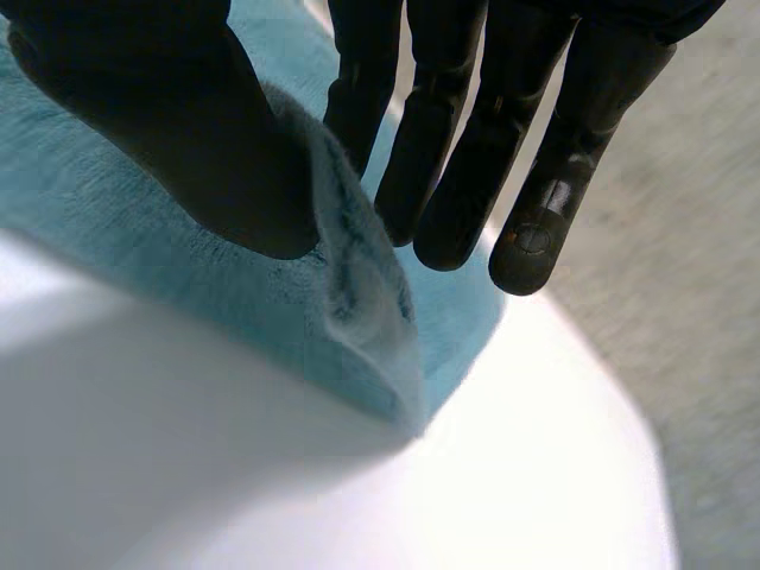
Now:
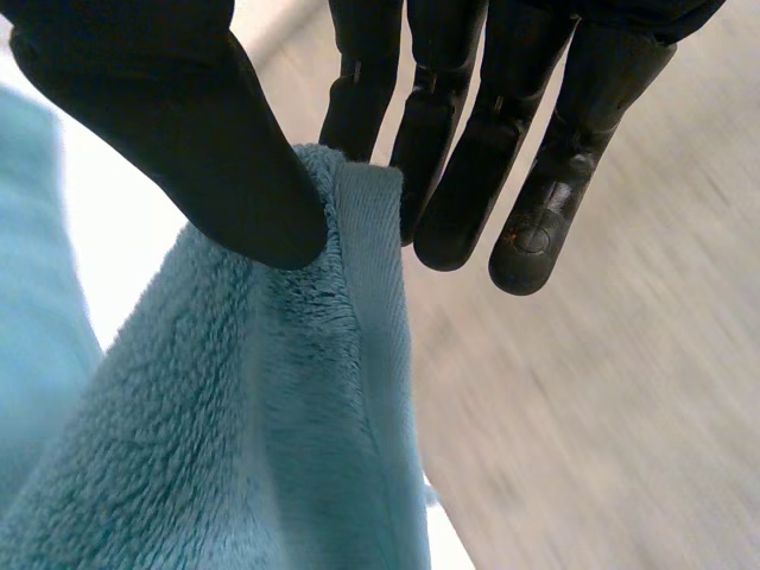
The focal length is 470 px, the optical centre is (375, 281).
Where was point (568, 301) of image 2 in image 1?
out of view
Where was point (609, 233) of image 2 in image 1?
out of view
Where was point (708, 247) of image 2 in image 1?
out of view
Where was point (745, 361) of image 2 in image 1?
out of view
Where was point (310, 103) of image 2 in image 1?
out of view
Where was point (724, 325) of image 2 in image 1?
out of view
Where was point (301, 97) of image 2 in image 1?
out of view
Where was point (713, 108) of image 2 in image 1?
out of view
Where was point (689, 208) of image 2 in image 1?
out of view
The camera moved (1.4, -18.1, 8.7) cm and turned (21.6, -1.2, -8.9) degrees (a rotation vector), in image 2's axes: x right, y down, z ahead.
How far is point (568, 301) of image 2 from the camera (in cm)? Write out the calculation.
Match in image 1: out of view, so can't triangulate
Depth by eye ≈ 50.9 cm
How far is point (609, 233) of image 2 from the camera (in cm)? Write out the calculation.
Match in image 1: out of view, so can't triangulate
Depth by eye ≈ 50.2 cm
